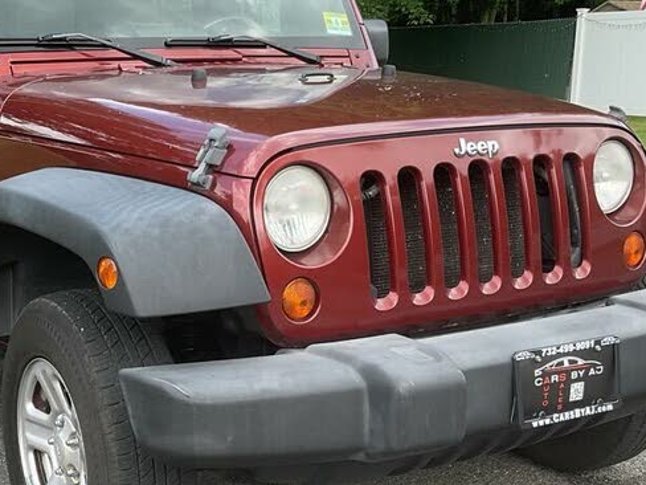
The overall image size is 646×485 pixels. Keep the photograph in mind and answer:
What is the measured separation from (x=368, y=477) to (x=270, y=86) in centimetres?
124

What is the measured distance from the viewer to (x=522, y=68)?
28129mm

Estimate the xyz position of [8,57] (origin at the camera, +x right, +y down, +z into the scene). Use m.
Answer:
(-1.02, -0.60, 3.72)

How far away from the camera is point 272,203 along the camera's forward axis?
273 cm

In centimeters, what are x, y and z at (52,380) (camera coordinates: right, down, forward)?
(-71, 36, 300)

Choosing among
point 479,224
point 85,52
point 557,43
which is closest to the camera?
point 479,224

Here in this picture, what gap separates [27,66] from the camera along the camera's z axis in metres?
3.72

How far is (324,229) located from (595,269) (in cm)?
88

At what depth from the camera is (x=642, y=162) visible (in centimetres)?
341

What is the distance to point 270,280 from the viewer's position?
2.69 metres

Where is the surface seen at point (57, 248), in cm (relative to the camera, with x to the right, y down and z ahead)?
(-74, 1, 321)

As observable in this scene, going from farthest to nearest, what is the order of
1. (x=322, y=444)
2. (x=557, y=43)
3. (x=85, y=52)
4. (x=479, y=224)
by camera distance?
1. (x=557, y=43)
2. (x=85, y=52)
3. (x=479, y=224)
4. (x=322, y=444)

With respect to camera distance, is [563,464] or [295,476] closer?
[295,476]

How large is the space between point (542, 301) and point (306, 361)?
34.2 inches

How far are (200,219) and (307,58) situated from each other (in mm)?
1637

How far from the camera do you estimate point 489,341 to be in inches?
108

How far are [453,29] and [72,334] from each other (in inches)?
1141

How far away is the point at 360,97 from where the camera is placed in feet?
10.7

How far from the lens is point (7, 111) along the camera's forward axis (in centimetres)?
343

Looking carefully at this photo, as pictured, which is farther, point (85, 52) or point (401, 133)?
point (85, 52)

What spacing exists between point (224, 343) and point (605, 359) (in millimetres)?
950

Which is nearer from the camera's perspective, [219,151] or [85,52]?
[219,151]

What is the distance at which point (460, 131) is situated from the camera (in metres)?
3.01
